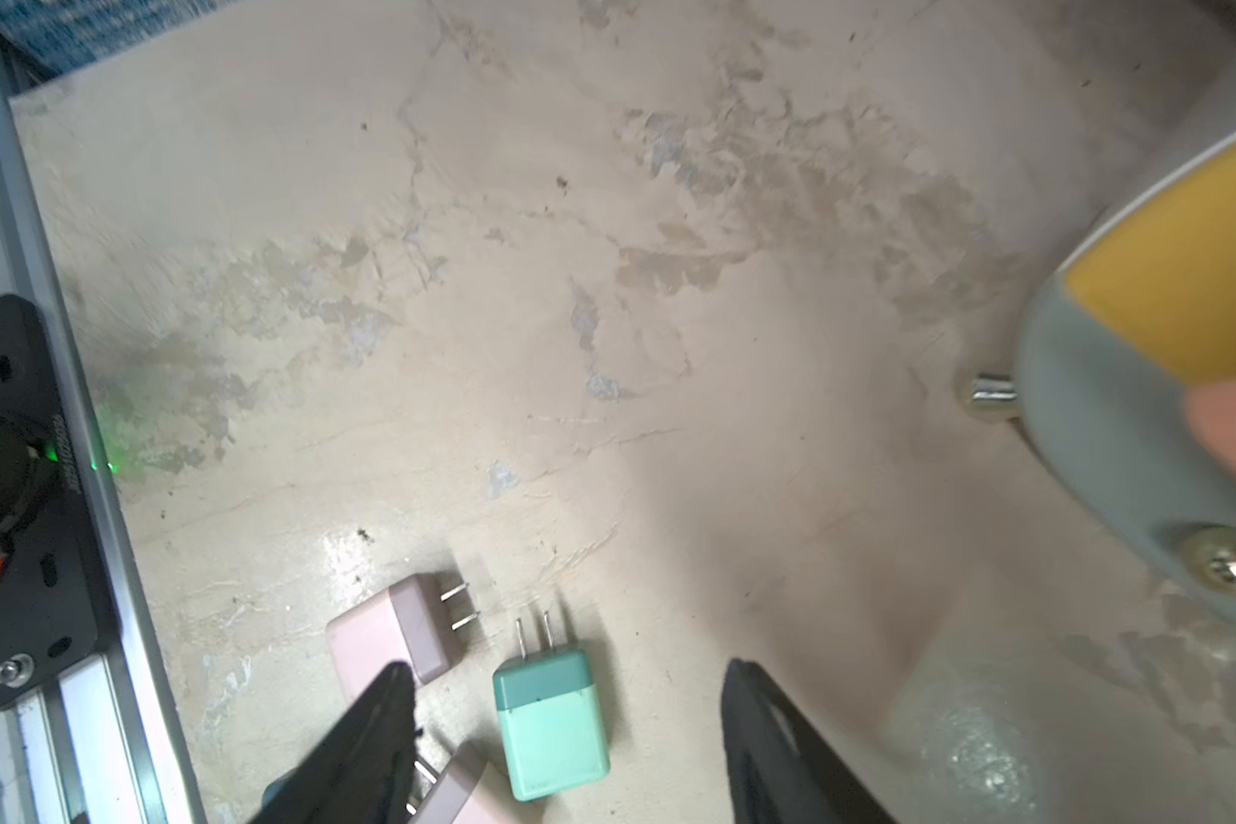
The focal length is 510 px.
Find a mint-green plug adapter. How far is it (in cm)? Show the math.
Position in the image: (553, 735)
Opposite edges: (498, 714), (596, 695)
Apparent size = √((596 - 498)² + (714 - 695)²) = 100 px
Real size ≈ 4.1 cm
Distance = focal length · real size / apparent size = 510 · 4.1 / 100 = 20.9 cm
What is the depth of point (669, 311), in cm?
28.3
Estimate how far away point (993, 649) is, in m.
0.231
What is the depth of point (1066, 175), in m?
0.301
